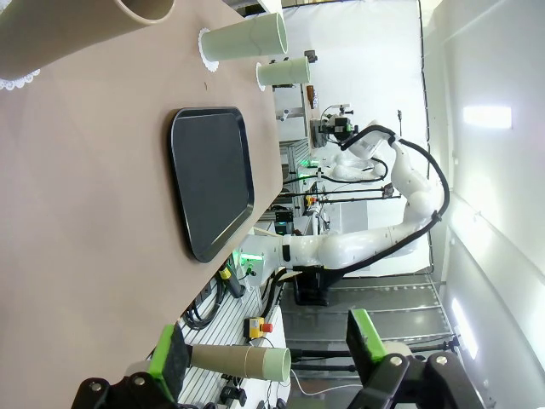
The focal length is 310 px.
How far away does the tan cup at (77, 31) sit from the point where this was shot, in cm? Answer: 13.5cm
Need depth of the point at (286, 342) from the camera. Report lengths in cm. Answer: 350.2cm
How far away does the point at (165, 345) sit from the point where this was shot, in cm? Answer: 10.5cm
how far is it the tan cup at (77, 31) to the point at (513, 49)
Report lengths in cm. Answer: 286.7cm
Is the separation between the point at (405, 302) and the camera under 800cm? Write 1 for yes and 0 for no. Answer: 1
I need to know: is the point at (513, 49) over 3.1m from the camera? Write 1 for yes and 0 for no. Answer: 0
